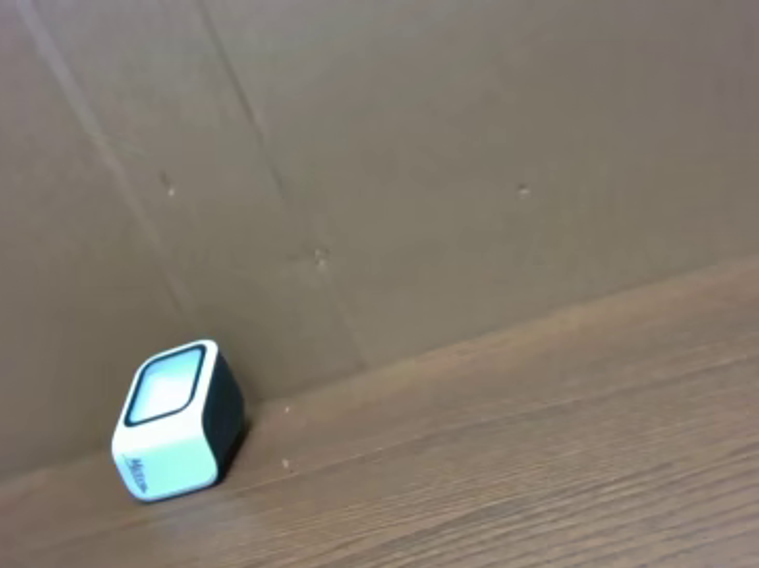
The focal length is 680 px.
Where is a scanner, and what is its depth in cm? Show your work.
Location: (177, 421)
Endpoints: (113, 443), (242, 400)
Apparent size = sqrt((242 - 113)^2 + (443 - 400)^2) = 136 px
Actual size: about 11.7 cm
Depth = focal length * actual size / apparent size = 680 * 11.7 / 136 = 58.5 cm
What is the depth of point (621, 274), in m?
0.600
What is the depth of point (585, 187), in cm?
56.6
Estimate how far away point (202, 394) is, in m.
0.567
